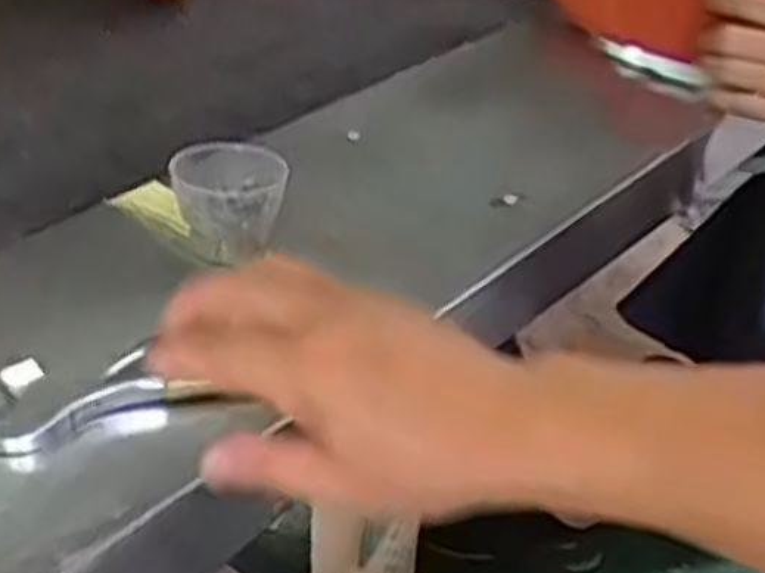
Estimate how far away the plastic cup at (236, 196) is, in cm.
61.3
